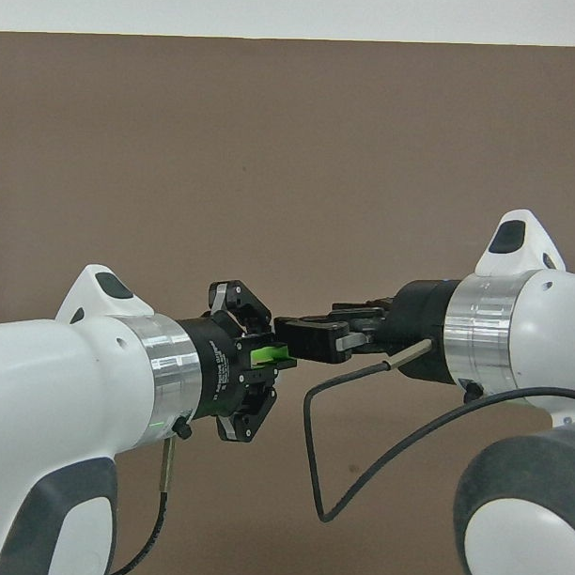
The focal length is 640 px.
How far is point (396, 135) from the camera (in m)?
0.924
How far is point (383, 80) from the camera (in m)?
0.932
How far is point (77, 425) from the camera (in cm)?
34.6
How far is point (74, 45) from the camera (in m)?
0.928
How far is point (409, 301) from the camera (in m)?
0.463
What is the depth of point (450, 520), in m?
0.844
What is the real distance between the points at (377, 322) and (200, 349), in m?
0.137
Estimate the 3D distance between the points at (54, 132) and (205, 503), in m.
0.552
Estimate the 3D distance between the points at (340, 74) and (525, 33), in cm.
27.8
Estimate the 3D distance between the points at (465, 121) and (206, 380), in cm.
66.5
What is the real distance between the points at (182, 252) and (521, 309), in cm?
56.7
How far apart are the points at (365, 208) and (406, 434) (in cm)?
31.3
